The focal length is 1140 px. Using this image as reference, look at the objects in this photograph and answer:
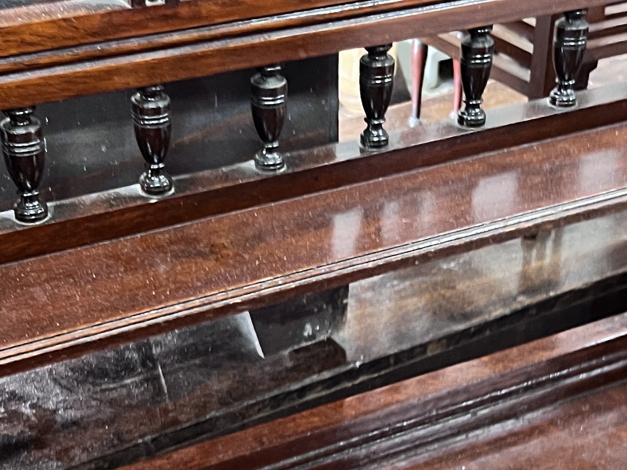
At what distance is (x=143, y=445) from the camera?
1.21m

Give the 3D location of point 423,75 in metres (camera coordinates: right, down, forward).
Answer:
(0.20, -0.29, 2.12)

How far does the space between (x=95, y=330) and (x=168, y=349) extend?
0.47 metres

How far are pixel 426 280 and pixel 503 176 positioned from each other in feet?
1.34

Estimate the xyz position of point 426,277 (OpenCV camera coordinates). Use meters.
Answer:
(0.15, 0.06, 1.50)

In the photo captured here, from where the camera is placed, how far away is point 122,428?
1216 millimetres

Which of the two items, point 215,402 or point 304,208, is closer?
point 304,208

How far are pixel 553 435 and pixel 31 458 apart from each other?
574mm

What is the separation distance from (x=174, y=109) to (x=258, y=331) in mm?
333

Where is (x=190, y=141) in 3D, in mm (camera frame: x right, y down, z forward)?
(-119, -91, 1109)

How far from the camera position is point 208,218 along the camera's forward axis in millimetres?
1023

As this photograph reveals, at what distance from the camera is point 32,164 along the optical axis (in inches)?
35.8

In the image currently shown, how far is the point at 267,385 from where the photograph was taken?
4.23ft

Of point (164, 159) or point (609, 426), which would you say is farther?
point (609, 426)

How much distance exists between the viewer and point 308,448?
1192 mm

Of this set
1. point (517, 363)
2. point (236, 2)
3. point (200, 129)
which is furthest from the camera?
point (517, 363)

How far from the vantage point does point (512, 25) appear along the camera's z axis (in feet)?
6.25

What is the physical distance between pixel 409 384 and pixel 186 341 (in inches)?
10.8

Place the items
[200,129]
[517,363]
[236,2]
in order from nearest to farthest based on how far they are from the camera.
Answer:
[236,2] < [200,129] < [517,363]

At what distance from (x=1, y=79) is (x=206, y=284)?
225 mm

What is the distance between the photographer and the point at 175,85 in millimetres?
1067

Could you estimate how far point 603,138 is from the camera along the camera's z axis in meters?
1.17

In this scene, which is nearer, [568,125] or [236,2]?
[236,2]
